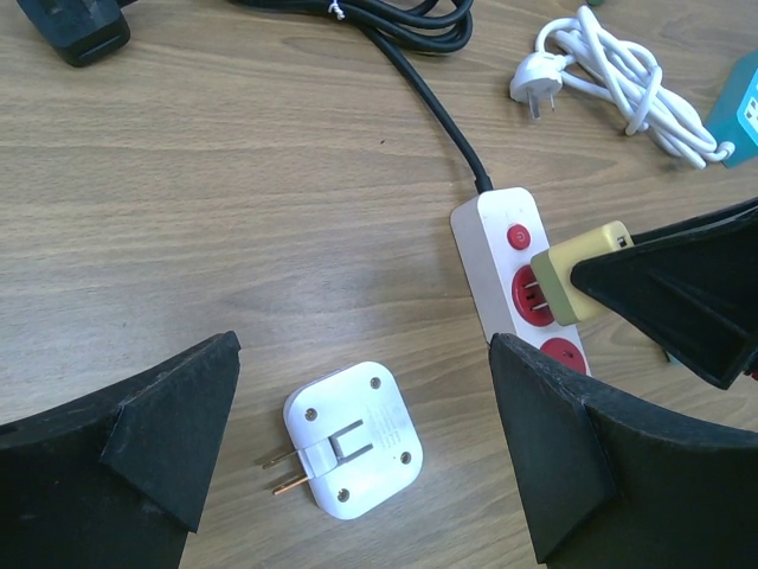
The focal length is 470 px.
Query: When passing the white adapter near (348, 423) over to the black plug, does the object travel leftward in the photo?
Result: yes
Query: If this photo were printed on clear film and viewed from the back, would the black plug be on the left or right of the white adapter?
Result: right
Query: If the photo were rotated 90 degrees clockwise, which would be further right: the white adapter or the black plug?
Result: the black plug
